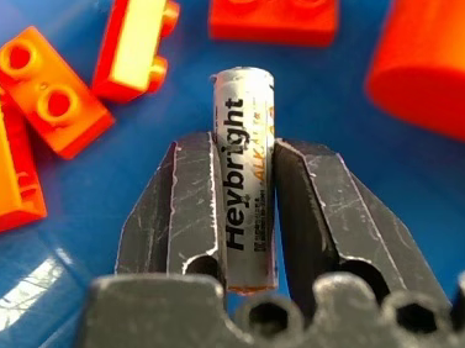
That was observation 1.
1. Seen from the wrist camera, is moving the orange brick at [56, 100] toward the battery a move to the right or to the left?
right
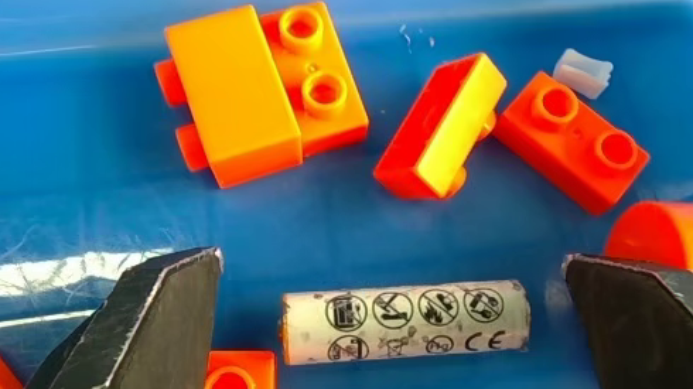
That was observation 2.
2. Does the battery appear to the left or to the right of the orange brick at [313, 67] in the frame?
right
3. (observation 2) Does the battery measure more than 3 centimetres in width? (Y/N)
N
